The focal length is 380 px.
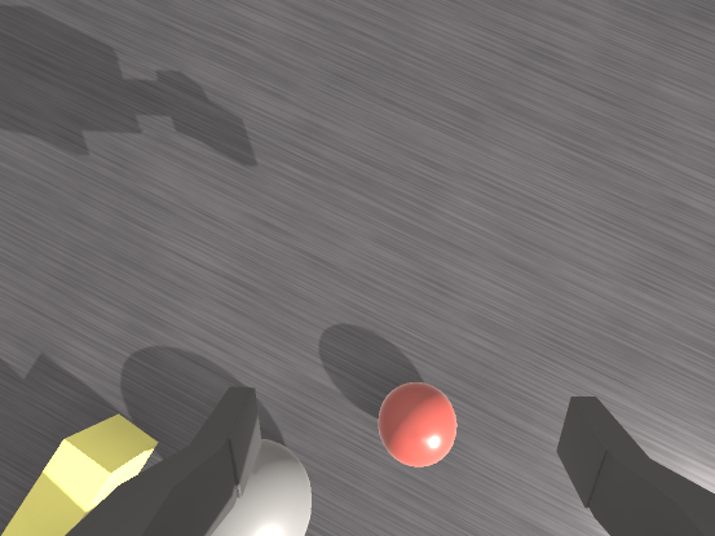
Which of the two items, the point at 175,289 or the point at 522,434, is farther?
the point at 175,289

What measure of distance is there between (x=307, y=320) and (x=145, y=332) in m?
0.105

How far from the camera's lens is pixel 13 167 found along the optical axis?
0.267 m

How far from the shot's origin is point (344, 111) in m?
0.242

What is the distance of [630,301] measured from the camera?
21.6cm

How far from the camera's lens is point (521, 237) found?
0.740 feet

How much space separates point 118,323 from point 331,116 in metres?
0.191

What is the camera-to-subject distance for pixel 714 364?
0.210 metres

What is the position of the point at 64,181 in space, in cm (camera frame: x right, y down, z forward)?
(-19.4, -5.8, 26.2)

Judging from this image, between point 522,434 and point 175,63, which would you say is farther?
point 175,63

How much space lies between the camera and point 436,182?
233 millimetres

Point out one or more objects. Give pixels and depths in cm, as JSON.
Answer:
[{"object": "block", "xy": [70, 491], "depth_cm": 21.0}, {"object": "ball", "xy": [263, 517], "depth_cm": 17.8}]

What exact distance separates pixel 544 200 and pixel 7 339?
356 millimetres

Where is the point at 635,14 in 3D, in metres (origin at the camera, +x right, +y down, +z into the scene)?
(0.174, -0.159, 0.223)

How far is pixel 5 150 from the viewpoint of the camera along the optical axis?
0.880 feet

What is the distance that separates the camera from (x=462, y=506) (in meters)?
0.223

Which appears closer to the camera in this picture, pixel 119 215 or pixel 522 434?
pixel 522 434

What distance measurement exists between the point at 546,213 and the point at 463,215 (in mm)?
50
